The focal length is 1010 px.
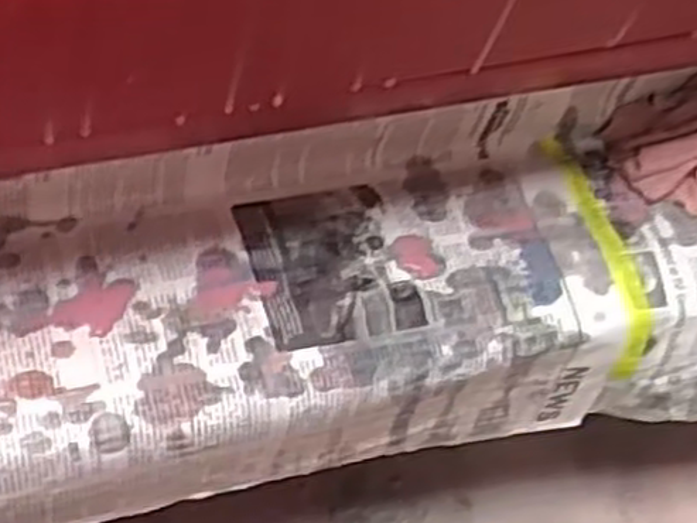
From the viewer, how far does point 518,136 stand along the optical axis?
2.325 feet

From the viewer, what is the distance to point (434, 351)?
625 millimetres

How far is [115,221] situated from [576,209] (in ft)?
0.98

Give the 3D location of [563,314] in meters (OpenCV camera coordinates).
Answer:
(0.130, 0.034, 0.651)

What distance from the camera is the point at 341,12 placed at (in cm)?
46.0

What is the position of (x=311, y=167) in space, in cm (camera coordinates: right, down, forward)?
(-2.6, -6.1, 67.4)

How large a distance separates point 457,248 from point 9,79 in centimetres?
33.2

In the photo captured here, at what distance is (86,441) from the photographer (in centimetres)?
54.8

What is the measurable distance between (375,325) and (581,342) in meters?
0.13

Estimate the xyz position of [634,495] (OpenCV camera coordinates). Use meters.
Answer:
(0.247, 0.207, 0.919)

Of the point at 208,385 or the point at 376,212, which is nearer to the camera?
the point at 208,385

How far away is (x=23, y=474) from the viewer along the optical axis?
54.3 centimetres

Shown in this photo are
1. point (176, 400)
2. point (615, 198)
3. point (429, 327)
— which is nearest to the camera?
point (176, 400)

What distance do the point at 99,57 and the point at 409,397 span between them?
302mm

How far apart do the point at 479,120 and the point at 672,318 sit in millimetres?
174

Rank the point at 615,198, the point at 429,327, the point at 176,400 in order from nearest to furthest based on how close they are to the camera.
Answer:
the point at 176,400
the point at 429,327
the point at 615,198

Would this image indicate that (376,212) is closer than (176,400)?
No

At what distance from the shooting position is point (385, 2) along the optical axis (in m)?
0.47

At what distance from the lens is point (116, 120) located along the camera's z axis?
0.47 m

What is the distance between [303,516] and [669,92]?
0.44 m

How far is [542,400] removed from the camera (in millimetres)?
698

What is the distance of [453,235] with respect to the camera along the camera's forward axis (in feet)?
2.19

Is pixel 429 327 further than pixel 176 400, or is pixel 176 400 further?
pixel 429 327
